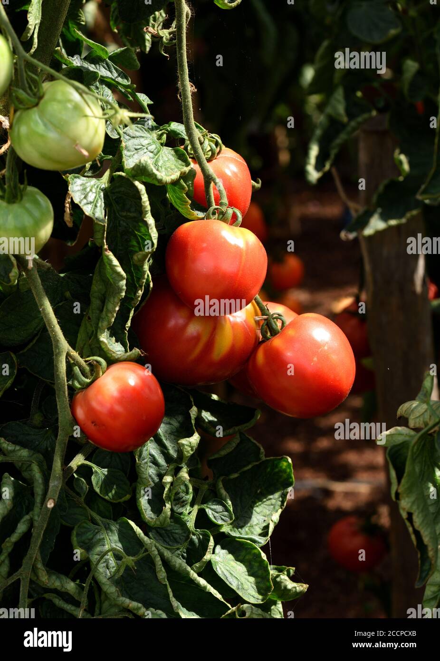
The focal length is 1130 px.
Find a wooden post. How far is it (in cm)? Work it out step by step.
Location: (394, 332)
Edges: (382, 114), (406, 614)
Size in pixels = √((406 − 382)² + (614 − 114)²) = 501 px
Actual size ≈ 69.0 cm
Distance from the camera = focal length × actual size ÷ size in pixels = 1130 × 69.0 ÷ 501 = 155.6 cm
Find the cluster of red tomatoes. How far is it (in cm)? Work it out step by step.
Location: (217, 332)
Edges: (88, 435), (281, 279)
Size in pixels = √((281 − 88)² + (435 − 279)²) = 248 px
Actual size ≈ 20.2 cm
Distance from the camera = focal length × actual size ÷ size in pixels = 1130 × 20.2 ÷ 248 = 92.0 cm
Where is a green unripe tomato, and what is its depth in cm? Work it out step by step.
Location: (59, 129)
Edges: (13, 146), (101, 113)
Size in pixels = √((101 − 13)² + (146 − 113)²) = 94 px
Actual size ≈ 6.3 cm
Distance from the camera = focal length × actual size ÷ size in pixels = 1130 × 6.3 ÷ 94 = 75.7 cm
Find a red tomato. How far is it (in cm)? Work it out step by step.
Location: (193, 338)
Edges: (133, 324), (250, 354)
Size in pixels = √((250 − 133)² + (354 − 324)²) = 121 px
Actual size ≈ 9.8 cm
Distance from the camera = focal length × actual size ÷ size in pixels = 1130 × 9.8 ÷ 121 = 91.5 cm
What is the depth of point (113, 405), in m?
0.84
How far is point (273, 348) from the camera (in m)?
0.94
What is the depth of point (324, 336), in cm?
94.1
